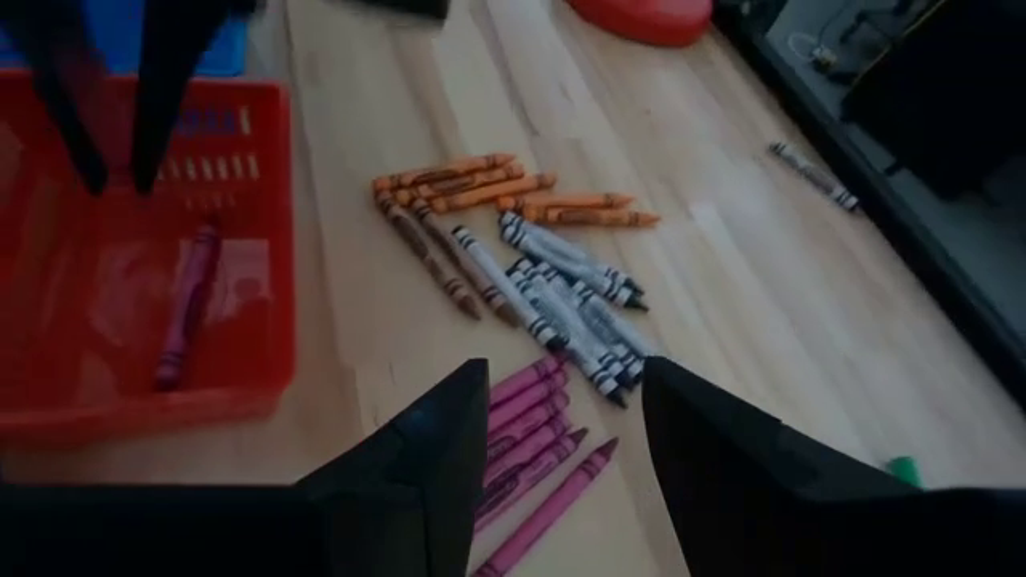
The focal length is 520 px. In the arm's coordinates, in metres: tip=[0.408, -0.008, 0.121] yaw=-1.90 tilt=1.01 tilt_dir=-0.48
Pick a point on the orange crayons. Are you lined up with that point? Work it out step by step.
Orange crayons: pixel (480, 183)
Going straight down, the gripper lands at: (474, 519)
Offset right in the image ≈ -0.008 m
Offset up in the image ≈ 0.182 m
Image right, in the arm's axes = (cos(yaw), sin(yaw)) = (cos(-1.90), sin(-1.90)) = (-0.323, -0.946)
Image up, in the arm's axes = (-sin(yaw), cos(yaw)) = (0.946, -0.323)
Move = offset right × image right + offset up × image up = -0.008 × (-0.323, -0.946) + 0.182 × (0.946, -0.323) = (0.175, -0.051) m
Target = tip + move = (0.408, -0.008) + (0.175, -0.051) = (0.583, -0.059) m
Length of the move = √(0.175² + (-0.051)²) = 0.182 m
Lined up (within 0.02 m)? 0.182 ≥ 0.02, so no
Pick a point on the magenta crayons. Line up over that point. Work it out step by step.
Magenta crayons: pixel (537, 433)
Going straight down, the gripper lands at: (474, 519)
Offset right in the image ≈ 0.027 m
Offset up in the image ≈ 0.037 m
Image right, in the arm's axes = (cos(yaw), sin(yaw)) = (cos(-1.90), sin(-1.90)) = (-0.323, -0.946)
Image up, in the arm's axes = (-sin(yaw), cos(yaw)) = (0.946, -0.323)
Move = offset right × image right + offset up × image up = 0.027 × (-0.323, -0.946) + 0.037 × (0.946, -0.323) = (0.026, -0.037) m
Target = tip + move = (0.408, -0.008) + (0.026, -0.037) = (0.434, -0.045) m
Length of the move = √(0.026² + (-0.037)²) = 0.045 m
Already lined up (within 0.02 m)? 0.045 ≥ 0.02, so no
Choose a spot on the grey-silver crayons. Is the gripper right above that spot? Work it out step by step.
Grey-silver crayons: pixel (560, 305)
Going straight down, the gripper lands at: (474, 519)
Offset right in the image ≈ 0.037 m
Offset up in the image ≈ 0.104 m
Image right, in the arm's axes = (cos(yaw), sin(yaw)) = (cos(-1.90), sin(-1.90)) = (-0.323, -0.946)
Image up, in the arm's axes = (-sin(yaw), cos(yaw)) = (0.946, -0.323)
Move = offset right × image right + offset up × image up = 0.037 × (-0.323, -0.946) + 0.104 × (0.946, -0.323) = (0.086, -0.069) m
Target = tip + move = (0.408, -0.008) + (0.086, -0.069) = (0.494, -0.077) m
Length of the move = √(0.086² + (-0.069)²) = 0.110 m
Lined up (within 0.02 m)? 0.110 ≥ 0.02, so no
